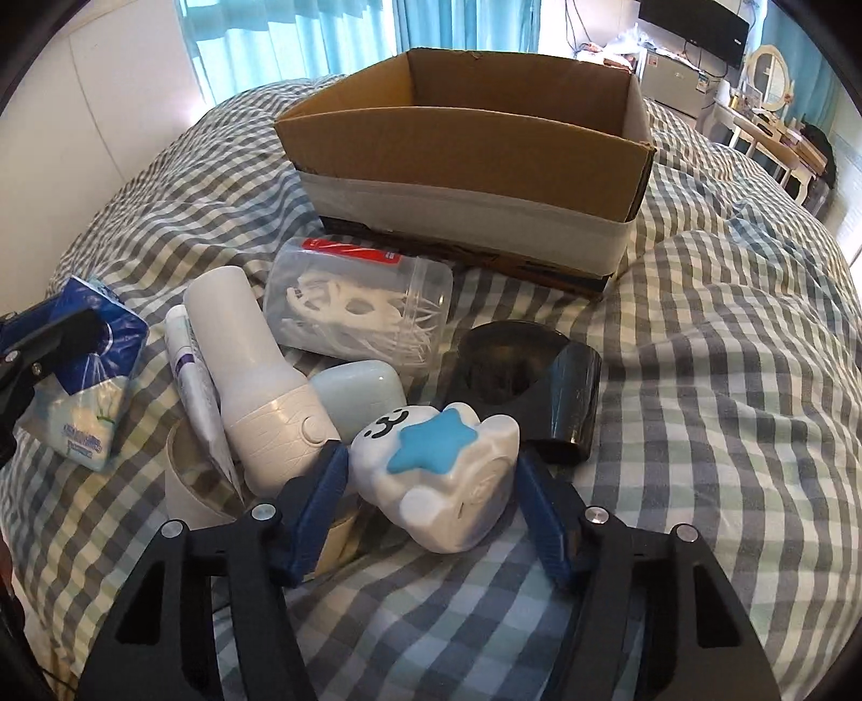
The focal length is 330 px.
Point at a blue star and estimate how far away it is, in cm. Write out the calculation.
Pixel: (437, 464)
Opposite edges: (386, 467), (474, 429)
Apparent size = √((474 − 386)² + (467 − 429)²) = 96 px
True size ≈ 3.0 cm
Distance = focal length × true size / apparent size = 330 × 3.0 / 96 = 10.3 cm
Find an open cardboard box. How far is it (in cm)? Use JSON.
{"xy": [458, 141], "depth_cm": 13.4}
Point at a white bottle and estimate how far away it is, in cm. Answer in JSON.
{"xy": [254, 378], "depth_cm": 11.3}
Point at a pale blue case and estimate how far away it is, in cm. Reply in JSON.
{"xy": [359, 389], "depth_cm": 14.6}
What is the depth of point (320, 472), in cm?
9.1
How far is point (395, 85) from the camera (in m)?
0.237
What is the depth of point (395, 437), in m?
0.107
